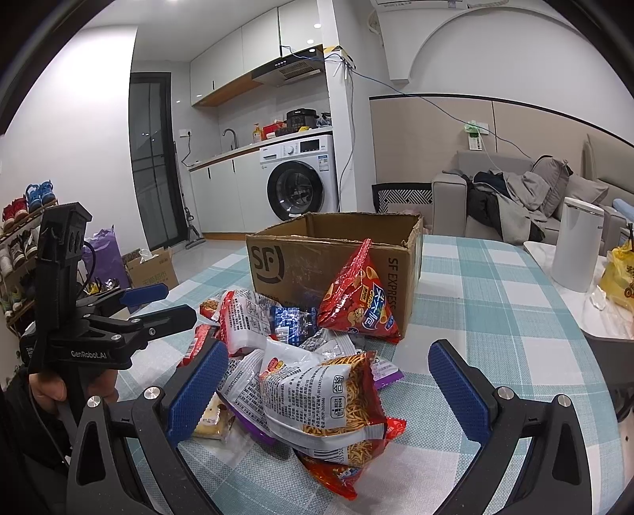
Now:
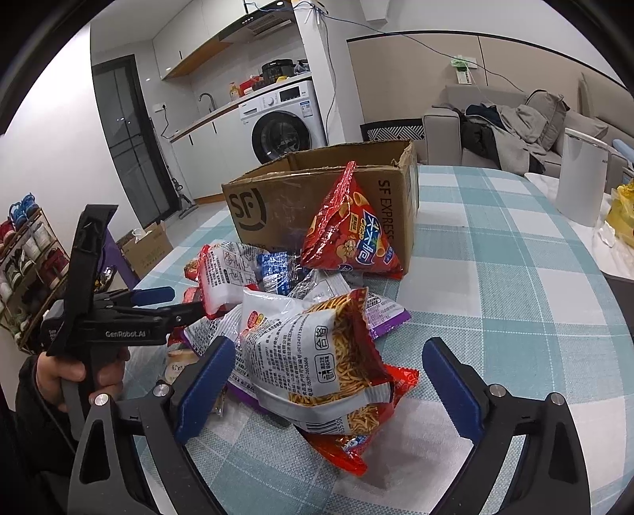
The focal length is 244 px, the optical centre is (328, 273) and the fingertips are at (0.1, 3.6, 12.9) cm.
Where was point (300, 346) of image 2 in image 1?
[320, 389]
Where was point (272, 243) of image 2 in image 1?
[285, 298]
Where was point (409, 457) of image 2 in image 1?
[393, 491]
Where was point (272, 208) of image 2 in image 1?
[291, 266]
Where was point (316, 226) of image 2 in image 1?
[332, 293]
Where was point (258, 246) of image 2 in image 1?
[272, 298]
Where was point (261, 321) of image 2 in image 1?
[280, 367]
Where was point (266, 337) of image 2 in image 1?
[290, 380]
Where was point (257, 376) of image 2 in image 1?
[275, 410]
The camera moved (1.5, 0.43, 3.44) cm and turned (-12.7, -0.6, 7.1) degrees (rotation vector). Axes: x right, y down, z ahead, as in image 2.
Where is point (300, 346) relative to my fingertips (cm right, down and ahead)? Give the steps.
In image 1: (320, 389)
Lens distortion: small
Without the rotation = (320, 389) rotated by (12.7, 0.6, -7.1) degrees = (333, 328)
Shift in x = 333 − 300 = 33 px
Pixels from centre = 333 − 328 = 5 px
Depth = (focal length × move right − pixels from centre × move ahead) / shift = (244 × 1.5 − 5 × 3.44) / 33 = (366 − 17.2) / 33 = 348.8 / 33 = 10.6 cm
Right of the camera = (x − centre x) × depth / focal length = (300 − 328) × 10.6 / 244 = -1.2 cm
Down from the camera = (y − centre y) × depth / focal length = (346 − 273) × 10.6 / 244 = 3.2 cm
From the fingertips = (right, down, depth) − fingertips = (-1.2, 3.2, 10.6) − (0.1, 3.6, 12.9) = (-1.3, -0.4, -2.3) cm
Between the fingers? yes
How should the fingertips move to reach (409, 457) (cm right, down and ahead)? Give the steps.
In image 1: (393, 491)
Lens distortion: too large to triangulate
Estimated depth ≈ 12.1 cm
Right of the camera ≈ 5.4 cm
Down from the camera ≈ 12.2 cm
From the fingertips = (right, down, depth) − fingertips = (5.4, 12.2, 12.1) − (0.1, 3.6, 12.9) = (5.3, 8.6, -0.8) cm
Between the fingers? no
